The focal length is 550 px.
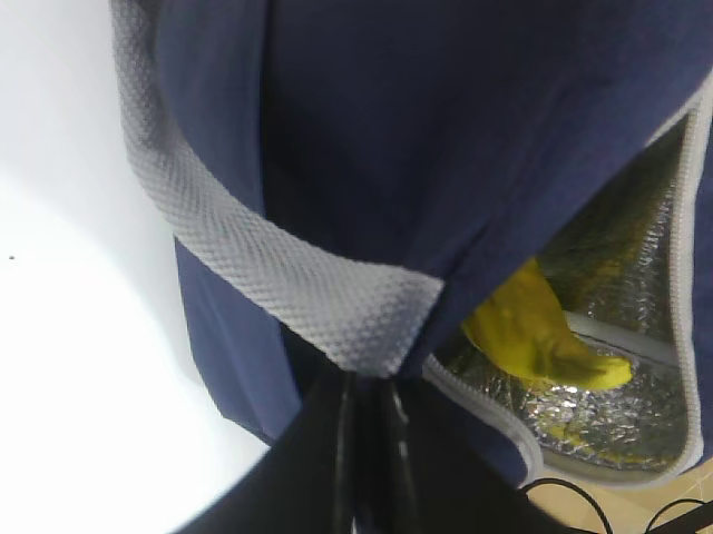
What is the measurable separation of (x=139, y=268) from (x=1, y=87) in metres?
0.094

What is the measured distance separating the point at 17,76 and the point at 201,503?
216 millimetres

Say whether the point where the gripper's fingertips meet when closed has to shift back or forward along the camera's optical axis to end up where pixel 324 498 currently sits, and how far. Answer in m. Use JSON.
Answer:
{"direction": "back", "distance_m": 0.054}

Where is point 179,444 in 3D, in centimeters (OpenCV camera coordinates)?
(-8.7, 9.6, 27.2)

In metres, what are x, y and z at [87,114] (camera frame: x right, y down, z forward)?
(-0.118, -0.059, 0.243)

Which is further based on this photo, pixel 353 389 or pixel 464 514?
pixel 353 389

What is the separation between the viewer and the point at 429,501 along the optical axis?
66mm

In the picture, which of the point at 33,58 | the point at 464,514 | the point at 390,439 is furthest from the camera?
the point at 33,58

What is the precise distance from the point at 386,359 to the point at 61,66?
0.214 meters

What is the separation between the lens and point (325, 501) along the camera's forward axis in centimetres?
6.6

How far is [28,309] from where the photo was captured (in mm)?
241

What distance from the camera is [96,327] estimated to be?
252mm

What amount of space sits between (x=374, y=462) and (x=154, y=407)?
203 millimetres

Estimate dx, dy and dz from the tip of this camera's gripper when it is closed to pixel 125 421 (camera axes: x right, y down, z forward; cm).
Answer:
(-11.1, 5.0, 14.0)

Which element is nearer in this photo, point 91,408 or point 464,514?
point 464,514

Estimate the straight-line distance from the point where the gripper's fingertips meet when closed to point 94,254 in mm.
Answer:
179

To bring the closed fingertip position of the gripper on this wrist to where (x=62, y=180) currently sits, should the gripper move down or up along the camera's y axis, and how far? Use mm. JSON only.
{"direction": "up", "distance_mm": 62}

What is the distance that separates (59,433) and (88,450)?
15 millimetres

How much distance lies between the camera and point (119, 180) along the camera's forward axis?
25.0cm

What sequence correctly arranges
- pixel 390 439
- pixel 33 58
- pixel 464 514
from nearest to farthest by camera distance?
pixel 464 514 → pixel 390 439 → pixel 33 58

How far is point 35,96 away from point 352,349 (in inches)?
8.17

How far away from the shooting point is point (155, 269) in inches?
10.23

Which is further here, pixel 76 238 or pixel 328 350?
pixel 76 238

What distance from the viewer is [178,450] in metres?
0.272

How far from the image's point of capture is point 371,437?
0.094m

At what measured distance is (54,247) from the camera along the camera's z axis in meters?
0.242

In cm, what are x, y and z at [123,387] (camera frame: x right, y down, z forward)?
(-10.9, 6.5, 25.9)
